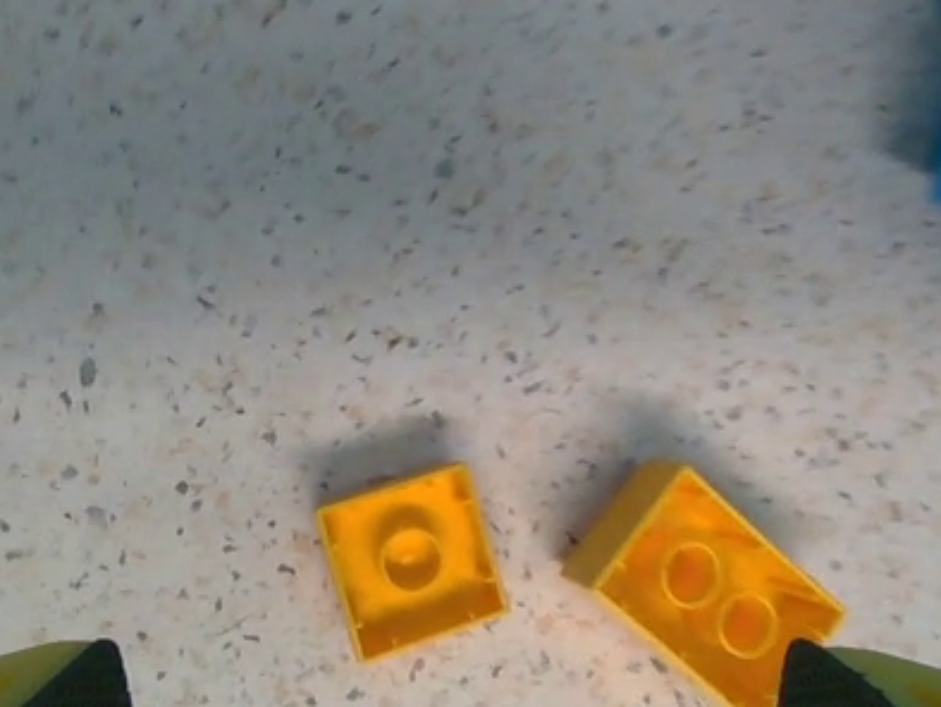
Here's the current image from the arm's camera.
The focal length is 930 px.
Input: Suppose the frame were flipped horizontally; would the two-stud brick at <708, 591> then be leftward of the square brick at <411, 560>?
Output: Yes
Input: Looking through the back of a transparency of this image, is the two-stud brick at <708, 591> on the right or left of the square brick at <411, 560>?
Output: Left
